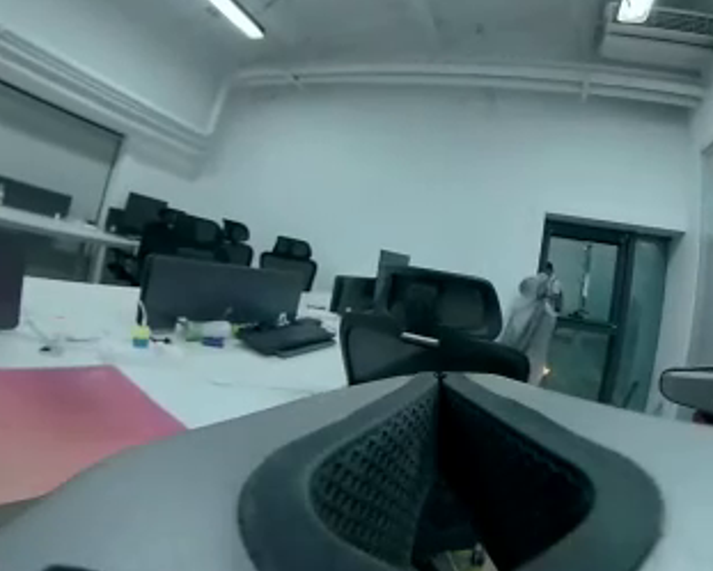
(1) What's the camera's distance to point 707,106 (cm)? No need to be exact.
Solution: The camera is 145 centimeters from point 707,106.
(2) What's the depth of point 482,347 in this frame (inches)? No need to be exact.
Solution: Depth: 32 inches.
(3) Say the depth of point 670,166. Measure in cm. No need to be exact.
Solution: Approximately 195 centimeters.
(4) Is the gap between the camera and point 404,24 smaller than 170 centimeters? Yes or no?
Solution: no
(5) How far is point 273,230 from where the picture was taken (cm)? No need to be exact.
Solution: 366 centimeters, roughly.
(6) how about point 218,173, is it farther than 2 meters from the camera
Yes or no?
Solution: yes
